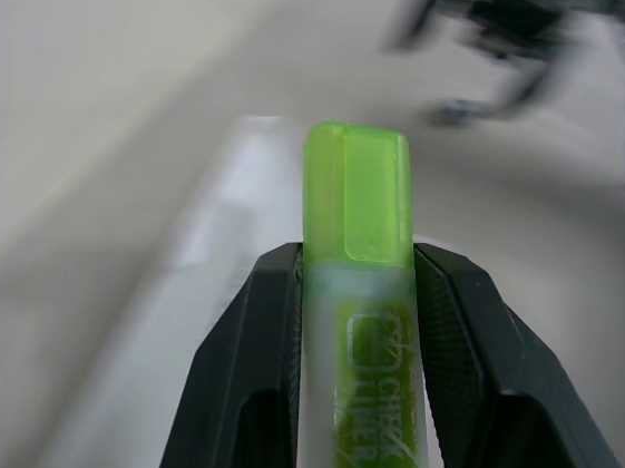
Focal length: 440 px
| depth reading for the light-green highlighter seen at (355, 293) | 0.085 metres |
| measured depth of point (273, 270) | 0.082 metres |
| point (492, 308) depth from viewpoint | 0.068 metres |
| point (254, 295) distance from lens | 0.074 metres |
